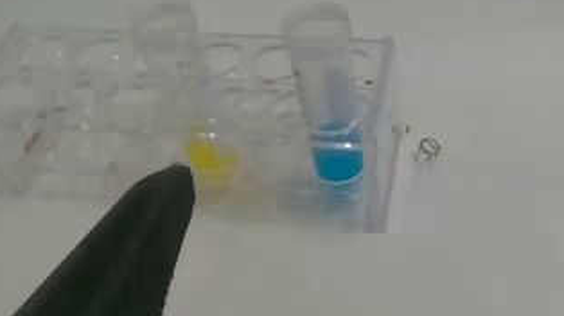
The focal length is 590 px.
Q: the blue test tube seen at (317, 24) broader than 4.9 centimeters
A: Nope
